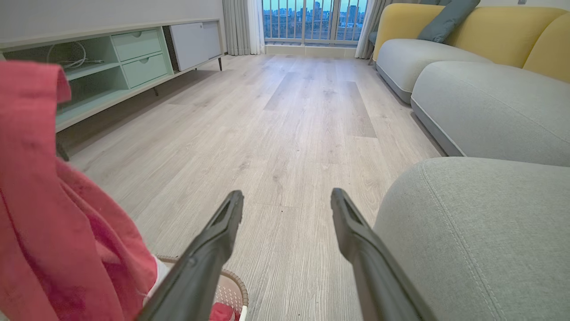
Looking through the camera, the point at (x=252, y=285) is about 57 centimeters away.
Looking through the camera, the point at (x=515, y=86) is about 81 centimeters away.
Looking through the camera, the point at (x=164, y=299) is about 6 centimeters away.
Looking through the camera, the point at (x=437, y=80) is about 118 centimeters away.
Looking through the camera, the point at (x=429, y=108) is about 121 centimeters away.
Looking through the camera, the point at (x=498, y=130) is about 72 centimeters away.
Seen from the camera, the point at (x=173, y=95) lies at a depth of 182 centimeters.
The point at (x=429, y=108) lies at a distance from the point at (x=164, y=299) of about 146 centimeters.
